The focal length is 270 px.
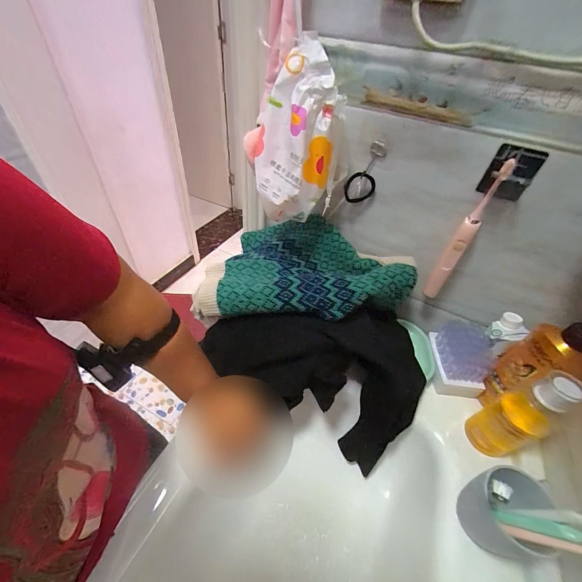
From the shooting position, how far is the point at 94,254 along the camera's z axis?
0.27 meters

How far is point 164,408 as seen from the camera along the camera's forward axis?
1.21m

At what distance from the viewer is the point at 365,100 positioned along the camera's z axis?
1.386ft

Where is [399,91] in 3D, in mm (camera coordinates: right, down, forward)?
(158, -290, 396)

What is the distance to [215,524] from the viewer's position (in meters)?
0.45

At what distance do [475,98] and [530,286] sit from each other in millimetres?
304

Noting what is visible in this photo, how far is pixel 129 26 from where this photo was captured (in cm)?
103.4

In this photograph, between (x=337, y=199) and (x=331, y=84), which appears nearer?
(x=331, y=84)

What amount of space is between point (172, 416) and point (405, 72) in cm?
137.4

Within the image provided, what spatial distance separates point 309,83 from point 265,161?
118 millimetres

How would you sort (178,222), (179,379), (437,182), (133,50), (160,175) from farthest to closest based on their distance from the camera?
(178,222), (160,175), (133,50), (437,182), (179,379)

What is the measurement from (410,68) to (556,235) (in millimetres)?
313

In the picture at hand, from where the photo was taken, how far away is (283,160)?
0.41 meters

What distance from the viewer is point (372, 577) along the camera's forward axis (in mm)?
397

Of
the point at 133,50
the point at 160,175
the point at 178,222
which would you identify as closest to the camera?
the point at 133,50

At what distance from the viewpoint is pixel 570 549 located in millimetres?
274

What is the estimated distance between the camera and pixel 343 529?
17.44 inches

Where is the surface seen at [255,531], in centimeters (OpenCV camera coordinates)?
(-5.8, 39.6, 44.9)

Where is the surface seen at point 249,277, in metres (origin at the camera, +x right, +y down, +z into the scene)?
(-0.072, -0.023, 0.478)

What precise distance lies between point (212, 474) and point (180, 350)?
0.587ft

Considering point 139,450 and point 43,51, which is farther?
point 43,51

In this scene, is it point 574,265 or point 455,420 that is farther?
point 455,420

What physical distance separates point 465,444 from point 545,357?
19.0 centimetres
